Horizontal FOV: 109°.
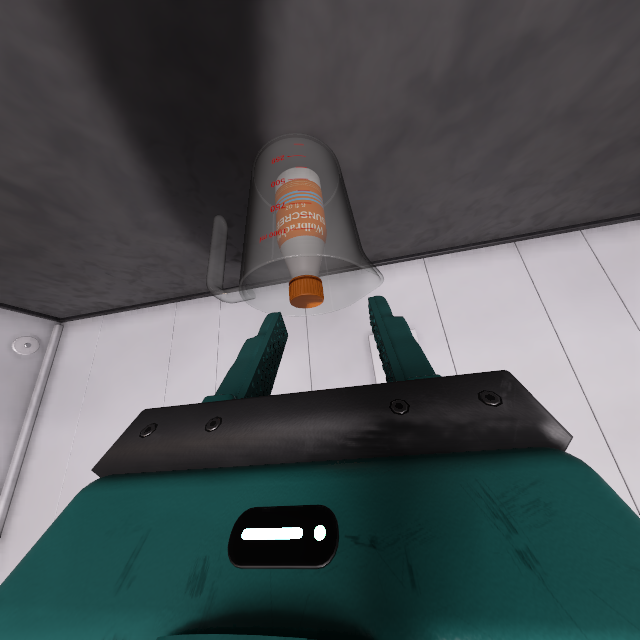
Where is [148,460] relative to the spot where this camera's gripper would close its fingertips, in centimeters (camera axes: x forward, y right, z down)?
(-9.5, -4.7, 3.7)

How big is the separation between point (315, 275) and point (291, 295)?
0.03 metres

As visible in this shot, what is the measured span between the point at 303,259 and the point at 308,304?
0.04 metres

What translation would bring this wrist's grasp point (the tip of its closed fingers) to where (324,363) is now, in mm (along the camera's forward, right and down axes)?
(247, 4, 79)

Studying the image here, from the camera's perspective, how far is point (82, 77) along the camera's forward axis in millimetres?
167

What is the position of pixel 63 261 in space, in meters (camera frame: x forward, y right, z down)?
(0.353, -0.400, -0.091)

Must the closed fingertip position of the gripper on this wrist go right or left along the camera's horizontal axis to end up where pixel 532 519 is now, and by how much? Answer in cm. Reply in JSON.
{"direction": "right", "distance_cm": 2.8}

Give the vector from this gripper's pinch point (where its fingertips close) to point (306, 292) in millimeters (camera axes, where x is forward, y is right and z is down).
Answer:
(43, -16, -22)

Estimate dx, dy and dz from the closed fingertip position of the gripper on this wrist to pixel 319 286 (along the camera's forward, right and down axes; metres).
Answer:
(0.052, -0.004, -0.029)

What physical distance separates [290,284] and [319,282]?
0.087ft

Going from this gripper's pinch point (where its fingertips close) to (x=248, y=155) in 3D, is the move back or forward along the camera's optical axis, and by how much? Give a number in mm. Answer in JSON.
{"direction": "forward", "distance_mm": 78}

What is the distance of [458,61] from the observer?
0.585 feet

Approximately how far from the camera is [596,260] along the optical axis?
1.219 feet

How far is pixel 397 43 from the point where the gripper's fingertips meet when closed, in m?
0.21

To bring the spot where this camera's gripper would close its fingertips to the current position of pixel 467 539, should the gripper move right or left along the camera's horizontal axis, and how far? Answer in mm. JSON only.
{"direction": "right", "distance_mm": 18}

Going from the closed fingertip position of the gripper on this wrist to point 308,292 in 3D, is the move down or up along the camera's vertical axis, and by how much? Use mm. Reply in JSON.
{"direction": "up", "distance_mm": 22}

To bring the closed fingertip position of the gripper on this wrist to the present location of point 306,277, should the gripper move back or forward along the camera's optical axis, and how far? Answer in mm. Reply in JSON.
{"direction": "forward", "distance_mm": 50}

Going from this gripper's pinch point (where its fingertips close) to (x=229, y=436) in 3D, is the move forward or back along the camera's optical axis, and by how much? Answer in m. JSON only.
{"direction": "back", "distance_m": 0.094}

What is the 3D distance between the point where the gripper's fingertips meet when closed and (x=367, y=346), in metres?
0.26

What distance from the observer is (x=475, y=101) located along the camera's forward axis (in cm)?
20.5
